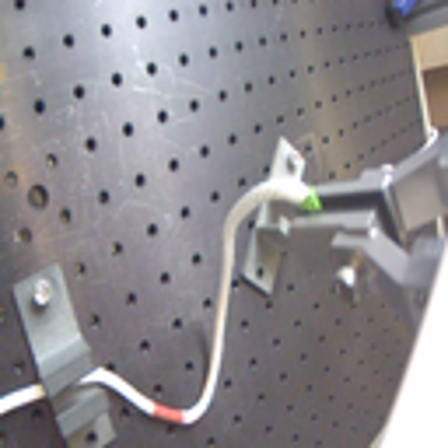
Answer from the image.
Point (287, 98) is 0 centimeters above the table.
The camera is 22 centimeters above the table.
